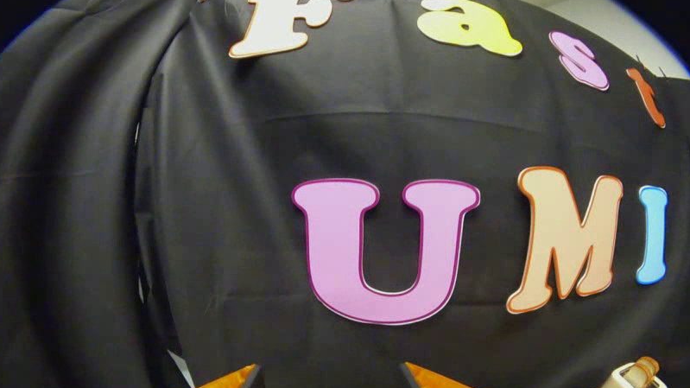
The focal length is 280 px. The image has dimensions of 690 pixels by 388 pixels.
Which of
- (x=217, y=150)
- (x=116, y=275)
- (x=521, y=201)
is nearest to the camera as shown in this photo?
(x=116, y=275)

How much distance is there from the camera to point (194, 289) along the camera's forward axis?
1.226 feet

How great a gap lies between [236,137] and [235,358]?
44.7 centimetres

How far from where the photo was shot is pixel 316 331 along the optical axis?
0.417 meters

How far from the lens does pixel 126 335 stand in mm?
286

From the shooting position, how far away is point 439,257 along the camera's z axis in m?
0.411

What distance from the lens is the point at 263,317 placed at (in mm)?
400

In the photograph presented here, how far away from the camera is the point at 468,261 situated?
406mm

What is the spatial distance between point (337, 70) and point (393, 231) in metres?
0.346

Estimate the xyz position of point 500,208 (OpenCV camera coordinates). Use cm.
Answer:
(25.5, 1.6, 40.4)

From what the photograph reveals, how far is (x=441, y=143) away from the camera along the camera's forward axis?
16.98 inches

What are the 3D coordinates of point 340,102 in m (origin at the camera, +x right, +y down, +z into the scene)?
(-0.006, -0.184, 0.463)

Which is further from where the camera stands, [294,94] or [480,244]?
[294,94]

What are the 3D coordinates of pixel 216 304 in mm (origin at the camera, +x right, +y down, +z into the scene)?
(-212, 197, 380)

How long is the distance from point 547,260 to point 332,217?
0.399m

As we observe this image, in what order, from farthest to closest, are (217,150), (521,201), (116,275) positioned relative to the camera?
1. (217,150)
2. (521,201)
3. (116,275)

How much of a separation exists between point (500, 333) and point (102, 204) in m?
0.741

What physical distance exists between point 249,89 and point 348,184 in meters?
0.296

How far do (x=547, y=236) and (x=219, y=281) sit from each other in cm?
56.8

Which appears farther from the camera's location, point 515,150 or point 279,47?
point 279,47

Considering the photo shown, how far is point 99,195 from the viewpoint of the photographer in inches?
12.13

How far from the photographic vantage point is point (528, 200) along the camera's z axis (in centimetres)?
39.7

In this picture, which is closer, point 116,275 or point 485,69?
point 116,275
